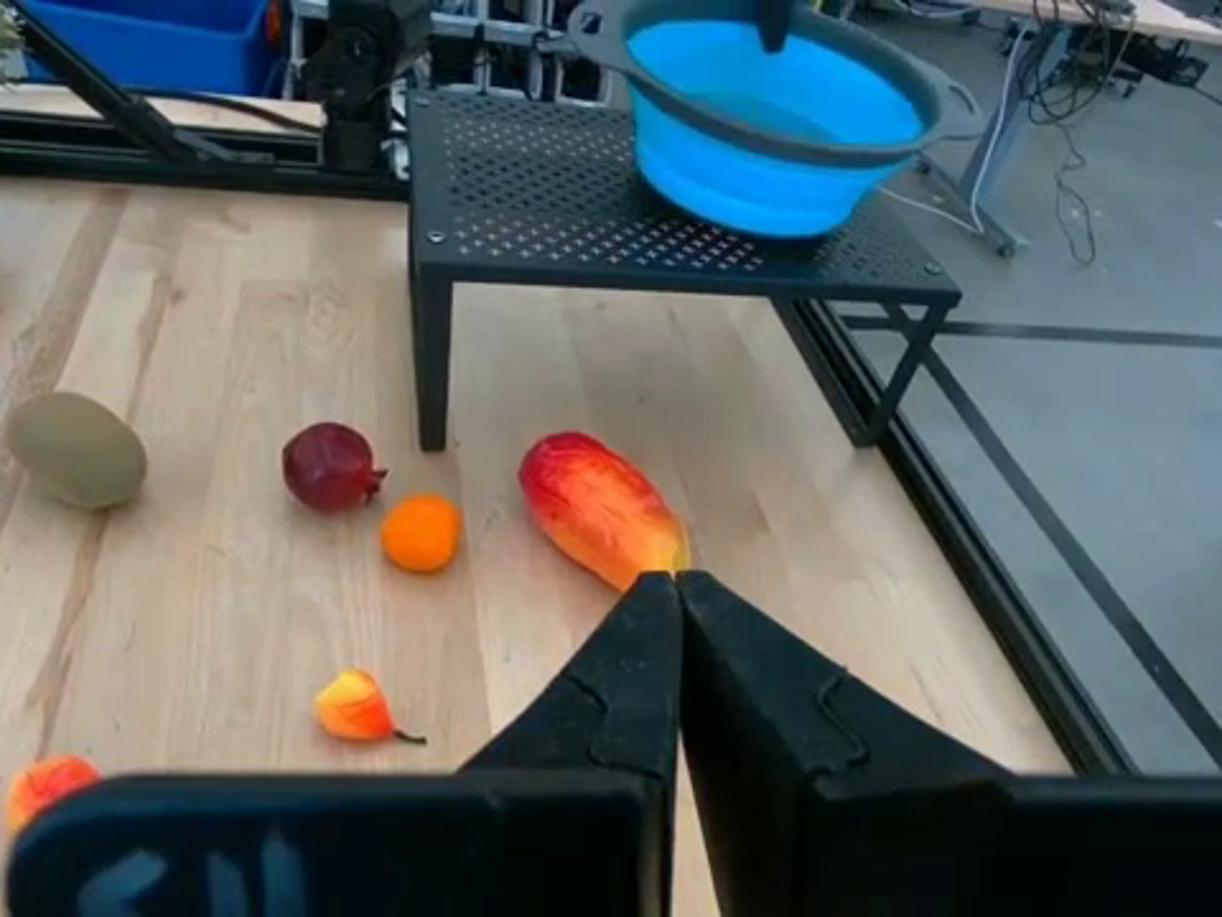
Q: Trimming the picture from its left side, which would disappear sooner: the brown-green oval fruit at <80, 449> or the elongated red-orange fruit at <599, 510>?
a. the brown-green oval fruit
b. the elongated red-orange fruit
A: a. the brown-green oval fruit
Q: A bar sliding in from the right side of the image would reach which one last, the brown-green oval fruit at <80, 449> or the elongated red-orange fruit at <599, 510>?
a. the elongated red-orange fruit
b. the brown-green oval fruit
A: b. the brown-green oval fruit
